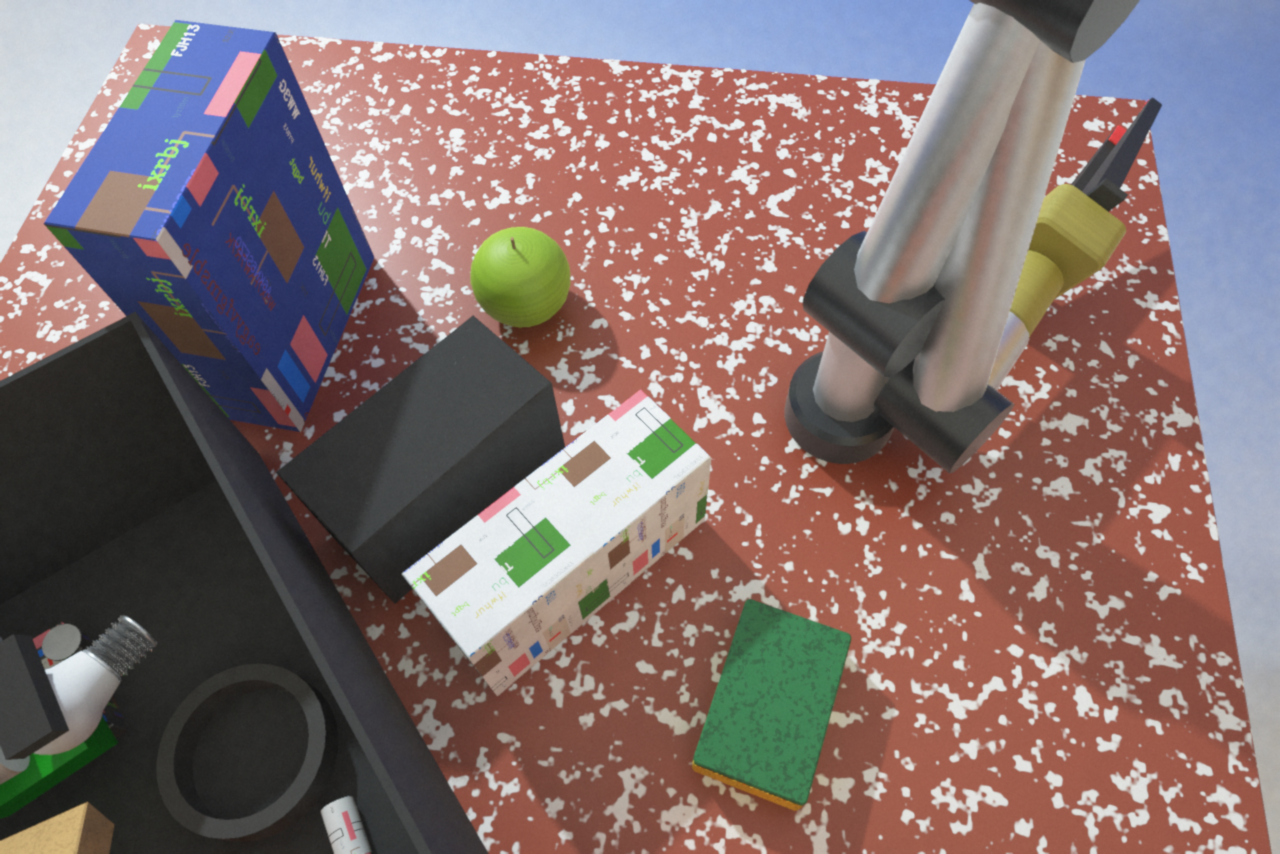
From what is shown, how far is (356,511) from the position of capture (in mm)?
517

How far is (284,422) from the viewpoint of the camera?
637 mm

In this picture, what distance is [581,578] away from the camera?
51.4cm

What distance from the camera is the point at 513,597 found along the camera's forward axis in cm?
49.0

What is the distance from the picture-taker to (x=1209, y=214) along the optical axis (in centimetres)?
148.2

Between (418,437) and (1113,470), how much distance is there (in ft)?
1.50

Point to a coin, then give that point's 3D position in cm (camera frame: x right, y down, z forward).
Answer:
(62, 642), at (-34.3, 12.8, 54.7)

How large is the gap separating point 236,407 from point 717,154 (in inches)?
16.62

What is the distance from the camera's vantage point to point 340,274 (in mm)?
667

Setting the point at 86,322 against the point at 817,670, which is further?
the point at 86,322

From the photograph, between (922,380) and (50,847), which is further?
(922,380)

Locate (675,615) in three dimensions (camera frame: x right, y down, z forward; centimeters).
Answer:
(2.2, 11.9, 58.0)

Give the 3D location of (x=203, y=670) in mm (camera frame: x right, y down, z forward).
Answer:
(-269, 150, 567)

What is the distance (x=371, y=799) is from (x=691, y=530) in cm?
25.0

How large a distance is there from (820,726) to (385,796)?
0.828 ft

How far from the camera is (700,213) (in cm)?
73.3

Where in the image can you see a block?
[26,700]

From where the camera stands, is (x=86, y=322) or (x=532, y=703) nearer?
(x=532, y=703)

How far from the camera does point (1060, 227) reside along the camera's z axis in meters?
0.57
